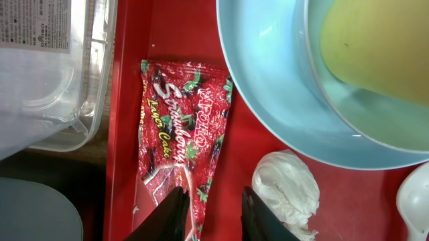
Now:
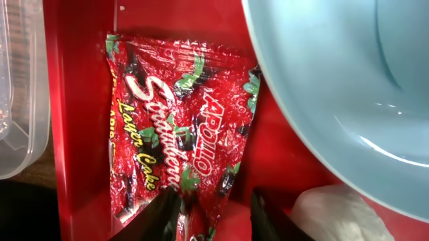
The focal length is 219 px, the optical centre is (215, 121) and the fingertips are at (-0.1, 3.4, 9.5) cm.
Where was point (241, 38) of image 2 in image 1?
[221, 60]
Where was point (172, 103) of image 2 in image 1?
[180, 100]
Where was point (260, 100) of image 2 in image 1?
[233, 98]
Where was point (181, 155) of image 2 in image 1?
[186, 134]
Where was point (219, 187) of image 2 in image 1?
[211, 151]
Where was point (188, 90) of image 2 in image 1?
[190, 91]
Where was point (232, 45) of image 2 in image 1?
[215, 64]
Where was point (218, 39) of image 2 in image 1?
[207, 61]
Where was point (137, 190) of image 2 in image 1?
[157, 158]
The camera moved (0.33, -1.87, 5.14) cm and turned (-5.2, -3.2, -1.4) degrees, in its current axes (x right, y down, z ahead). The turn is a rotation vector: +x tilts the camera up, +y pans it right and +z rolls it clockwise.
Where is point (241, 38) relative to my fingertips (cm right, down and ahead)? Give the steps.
In image 1: (221, 60)
Lens distortion: small
Without the rotation = (221, 60) rotated by (5.2, 3.2, 1.4) degrees = (235, 38)
Parallax in x = 235 − 241 = -6 px, too small to triangulate
Depth ≈ 7.9 cm
Right of the camera = (x − centre x) × depth ÷ focal length = (241 − 215) × 7.9 ÷ 219 = 0.9 cm
Down from the camera = (y − centre y) × depth ÷ focal length = (38 − 121) × 7.9 ÷ 219 = -3.0 cm
Offset = (right, down, depth) − fingertips = (0.9, -3.0, 7.9) − (-0.1, 3.4, 9.5) = (1.0, -6.4, -1.6) cm
Between the fingers? no
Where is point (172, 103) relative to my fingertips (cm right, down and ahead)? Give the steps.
In image 1: (180, 100)
Lens distortion: small
Without the rotation = (180, 100) rotated by (5.2, 3.2, 1.4) degrees = (193, 79)
Parallax in y = 79 − 103 = -24 px
Pixels from centre = 79 − 121 = -42 px
Depth = (focal length × move down − pixels from centre × move ahead) ÷ parallax = (219 × (-1.87) − (-42) × 5.14) ÷ (-24) = (-409.53 − (-215.88)) ÷ (-24) = -193.65 ÷ (-24) = 8.1 cm
Right of the camera = (x − centre x) × depth ÷ focal length = (172 − 215) × 8.1 ÷ 219 = -1.6 cm
Down from the camera = (y − centre y) × depth ÷ focal length = (103 − 121) × 8.1 ÷ 219 = -0.7 cm
Offset = (right, down, depth) − fingertips = (-1.6, -0.7, 8.1) − (-0.1, 3.4, 9.5) = (-1.5, -4.1, -1.4) cm
Between the fingers? no
